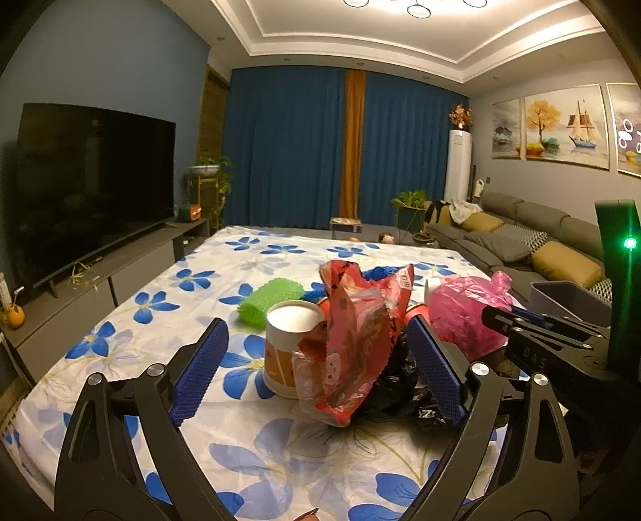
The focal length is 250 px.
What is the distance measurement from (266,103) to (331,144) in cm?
110.5

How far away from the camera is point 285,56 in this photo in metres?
2.401

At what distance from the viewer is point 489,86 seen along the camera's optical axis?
2084 mm

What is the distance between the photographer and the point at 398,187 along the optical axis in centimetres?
327.6

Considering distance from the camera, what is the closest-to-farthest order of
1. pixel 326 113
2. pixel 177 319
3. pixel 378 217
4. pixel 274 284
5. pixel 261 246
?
1. pixel 177 319
2. pixel 274 284
3. pixel 261 246
4. pixel 326 113
5. pixel 378 217

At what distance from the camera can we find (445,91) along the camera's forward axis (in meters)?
2.721

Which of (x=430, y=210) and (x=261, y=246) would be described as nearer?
(x=261, y=246)

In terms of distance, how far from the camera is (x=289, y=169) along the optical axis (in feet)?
10.515

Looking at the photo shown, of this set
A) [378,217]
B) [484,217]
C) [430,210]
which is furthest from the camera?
[378,217]

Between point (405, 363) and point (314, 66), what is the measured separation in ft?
12.241

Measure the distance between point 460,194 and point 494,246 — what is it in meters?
1.592

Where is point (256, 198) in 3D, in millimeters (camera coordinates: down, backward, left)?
(-808, -3327, 868)

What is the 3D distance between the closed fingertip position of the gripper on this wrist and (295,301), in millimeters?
121

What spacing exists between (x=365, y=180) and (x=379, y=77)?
1.590 m

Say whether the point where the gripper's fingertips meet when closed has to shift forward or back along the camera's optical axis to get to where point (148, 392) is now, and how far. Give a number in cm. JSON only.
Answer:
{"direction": "back", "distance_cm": 7.8}

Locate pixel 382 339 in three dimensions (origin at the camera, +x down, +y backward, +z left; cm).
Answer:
(5.1, -14.0, -3.9)

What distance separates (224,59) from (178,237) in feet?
8.497

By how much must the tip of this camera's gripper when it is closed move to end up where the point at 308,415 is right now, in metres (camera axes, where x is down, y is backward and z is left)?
(0.102, -0.046, 0.008)

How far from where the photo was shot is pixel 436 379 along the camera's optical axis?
76 mm

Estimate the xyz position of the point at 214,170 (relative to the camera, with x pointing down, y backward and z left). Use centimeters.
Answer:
(-81.0, -210.2, 99.7)

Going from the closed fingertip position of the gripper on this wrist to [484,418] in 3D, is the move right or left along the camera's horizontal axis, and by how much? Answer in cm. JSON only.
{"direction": "right", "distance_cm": 4.6}

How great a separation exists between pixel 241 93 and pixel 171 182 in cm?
205.0

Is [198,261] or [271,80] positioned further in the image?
[271,80]

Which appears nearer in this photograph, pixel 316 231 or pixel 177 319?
pixel 177 319

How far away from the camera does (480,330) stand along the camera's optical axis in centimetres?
19.2

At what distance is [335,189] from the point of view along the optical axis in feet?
10.833

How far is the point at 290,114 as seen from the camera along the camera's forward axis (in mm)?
2945
